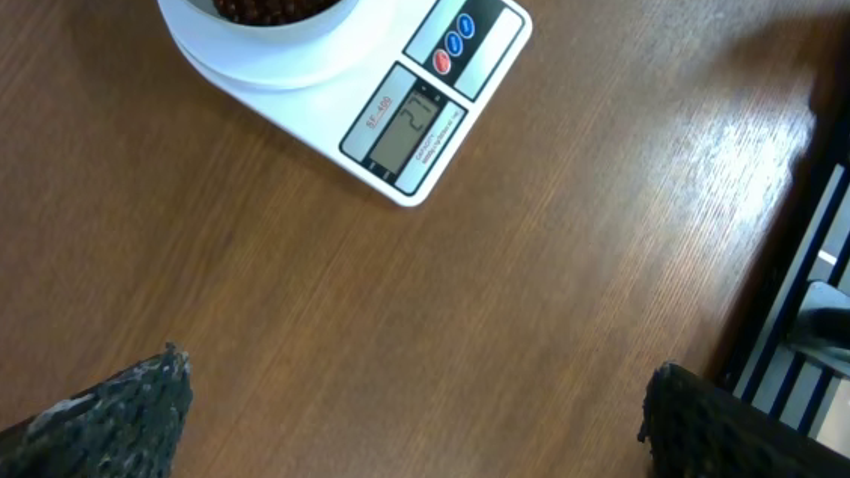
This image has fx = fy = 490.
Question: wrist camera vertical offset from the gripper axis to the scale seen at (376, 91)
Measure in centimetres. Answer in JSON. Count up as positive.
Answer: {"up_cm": 0.6}

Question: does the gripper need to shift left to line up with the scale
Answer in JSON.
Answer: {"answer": true}

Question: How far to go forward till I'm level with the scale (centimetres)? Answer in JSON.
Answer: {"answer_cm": 23.7}

